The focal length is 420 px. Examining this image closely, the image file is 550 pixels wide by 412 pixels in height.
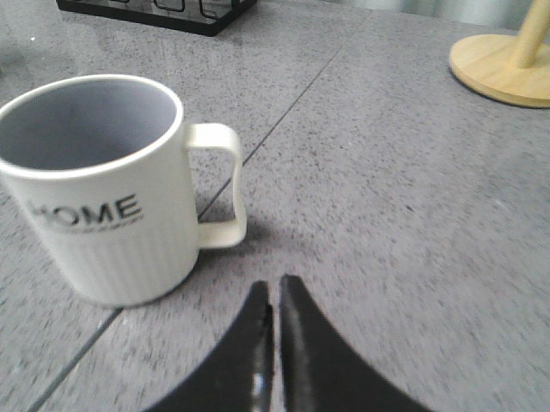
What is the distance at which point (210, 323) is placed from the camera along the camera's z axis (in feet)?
0.72

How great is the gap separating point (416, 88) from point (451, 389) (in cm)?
28.5

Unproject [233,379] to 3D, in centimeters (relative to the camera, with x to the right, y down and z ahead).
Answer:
(-0.6, 3.0, 6.9)

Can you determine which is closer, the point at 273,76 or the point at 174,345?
the point at 174,345

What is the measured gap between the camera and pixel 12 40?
1.549 ft

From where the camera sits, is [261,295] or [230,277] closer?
[261,295]

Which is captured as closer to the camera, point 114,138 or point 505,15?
point 114,138

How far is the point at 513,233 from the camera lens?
0.876 ft

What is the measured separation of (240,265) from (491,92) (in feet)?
0.94

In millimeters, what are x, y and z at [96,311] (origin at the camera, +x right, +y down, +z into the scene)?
(-92, 60, 223)

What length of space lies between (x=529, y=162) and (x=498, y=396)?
0.19 metres

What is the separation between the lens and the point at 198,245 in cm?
23.6

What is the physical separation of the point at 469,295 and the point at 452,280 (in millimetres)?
12

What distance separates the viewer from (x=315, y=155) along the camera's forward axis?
0.32 metres

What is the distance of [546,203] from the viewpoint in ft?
0.94

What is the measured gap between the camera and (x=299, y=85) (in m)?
0.41

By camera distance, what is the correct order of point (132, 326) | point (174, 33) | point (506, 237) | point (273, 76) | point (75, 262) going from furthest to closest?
point (174, 33)
point (273, 76)
point (506, 237)
point (132, 326)
point (75, 262)

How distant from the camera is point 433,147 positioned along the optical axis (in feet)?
1.09

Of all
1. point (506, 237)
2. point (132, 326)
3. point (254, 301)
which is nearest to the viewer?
point (254, 301)

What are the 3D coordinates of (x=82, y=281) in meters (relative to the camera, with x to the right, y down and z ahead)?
(-0.093, 0.042, 0.208)

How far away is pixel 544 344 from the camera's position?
0.21 m

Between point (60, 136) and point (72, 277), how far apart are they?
0.07 metres

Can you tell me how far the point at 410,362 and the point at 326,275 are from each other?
62 millimetres
